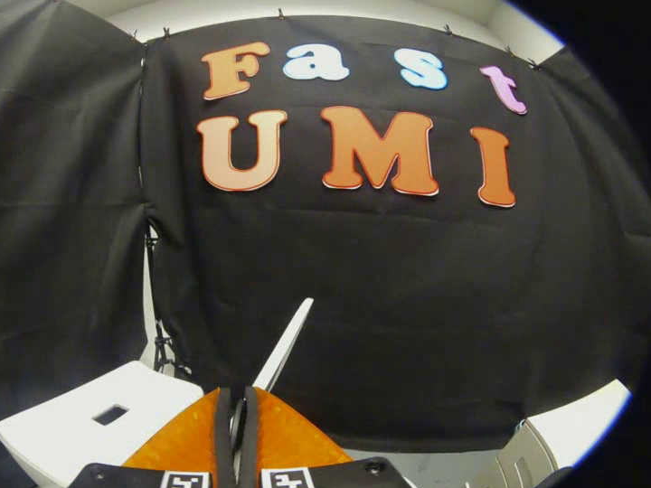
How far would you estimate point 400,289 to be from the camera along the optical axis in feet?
3.068

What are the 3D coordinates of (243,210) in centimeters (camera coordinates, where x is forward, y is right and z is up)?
(99.8, -28.5, 14.0)

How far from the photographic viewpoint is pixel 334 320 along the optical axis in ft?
3.222

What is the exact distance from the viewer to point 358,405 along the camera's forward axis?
99.7 cm

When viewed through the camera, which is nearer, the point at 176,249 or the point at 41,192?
the point at 41,192

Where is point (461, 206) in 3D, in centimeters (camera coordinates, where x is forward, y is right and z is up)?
(88.1, 46.2, 14.4)

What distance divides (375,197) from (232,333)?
0.795 metres

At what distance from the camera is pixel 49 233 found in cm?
58.1

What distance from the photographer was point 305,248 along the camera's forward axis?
0.976 metres

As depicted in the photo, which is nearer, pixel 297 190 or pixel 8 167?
pixel 8 167

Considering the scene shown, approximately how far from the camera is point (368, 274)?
0.949 meters

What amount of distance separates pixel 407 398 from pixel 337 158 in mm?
1032

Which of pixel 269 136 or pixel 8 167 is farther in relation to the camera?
pixel 269 136

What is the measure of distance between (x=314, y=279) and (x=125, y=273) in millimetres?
733

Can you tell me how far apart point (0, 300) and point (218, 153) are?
0.945 m

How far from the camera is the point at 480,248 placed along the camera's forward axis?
881 mm

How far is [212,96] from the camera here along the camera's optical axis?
94.6 cm

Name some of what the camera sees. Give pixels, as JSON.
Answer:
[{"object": "toilet lid", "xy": [287, 346]}]
